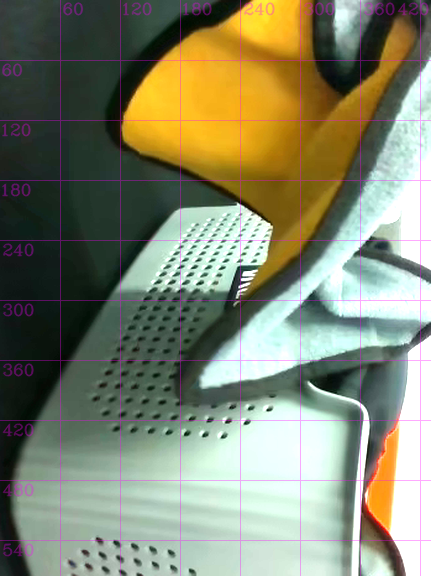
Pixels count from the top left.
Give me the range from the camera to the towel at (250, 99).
~0.357 m
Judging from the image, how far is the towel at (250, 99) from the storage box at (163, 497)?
~0.202 m
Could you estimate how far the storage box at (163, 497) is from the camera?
~0.383 m
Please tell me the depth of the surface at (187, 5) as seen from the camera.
~0.666 m
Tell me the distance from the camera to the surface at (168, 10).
~0.624 m
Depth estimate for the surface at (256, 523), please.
~0.363 m
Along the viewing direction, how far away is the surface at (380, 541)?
~0.601 m
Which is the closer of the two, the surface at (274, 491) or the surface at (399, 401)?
the surface at (274, 491)
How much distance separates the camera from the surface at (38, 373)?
~0.456 m
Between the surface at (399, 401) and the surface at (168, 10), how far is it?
~0.362 m
